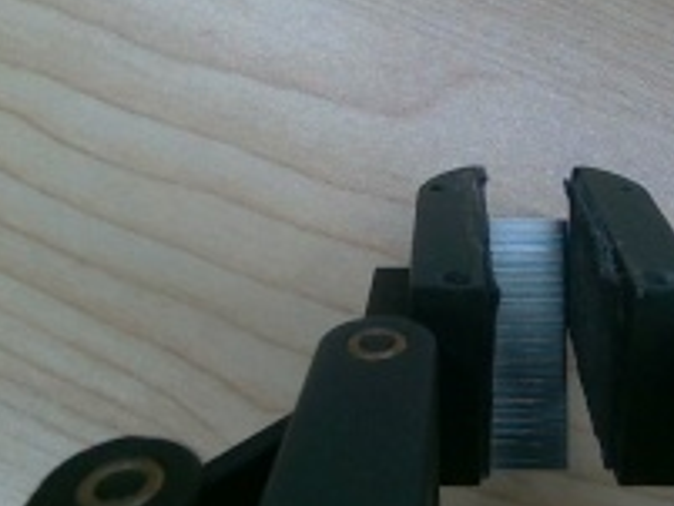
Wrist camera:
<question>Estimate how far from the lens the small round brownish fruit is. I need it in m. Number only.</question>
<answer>not in view</answer>
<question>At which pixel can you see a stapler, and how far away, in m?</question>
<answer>no stapler in view</answer>
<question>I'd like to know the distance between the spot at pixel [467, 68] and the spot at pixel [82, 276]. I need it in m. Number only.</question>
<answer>0.075</answer>
